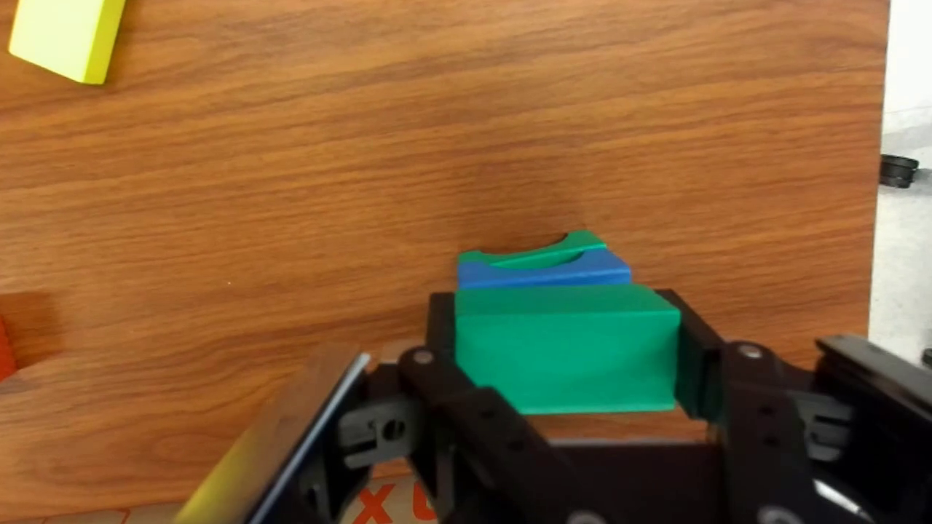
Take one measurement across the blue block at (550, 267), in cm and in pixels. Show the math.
Actual size ~ 6.2 cm
Edges: (458, 271), (627, 265)
Size in the image = sqrt((627 - 458)**2 + (271 - 265)**2) = 169 px
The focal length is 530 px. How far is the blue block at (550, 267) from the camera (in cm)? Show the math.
Distance = focal length * actual size / size in the image = 530 * 6.2 / 169 = 19.4 cm
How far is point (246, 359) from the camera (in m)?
0.25
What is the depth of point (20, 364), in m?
0.25
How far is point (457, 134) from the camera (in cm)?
22.7
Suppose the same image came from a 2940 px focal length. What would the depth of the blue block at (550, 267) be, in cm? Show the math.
Distance = focal length * actual size / size in the image = 2940 * 6.2 / 169 = 107.9 cm
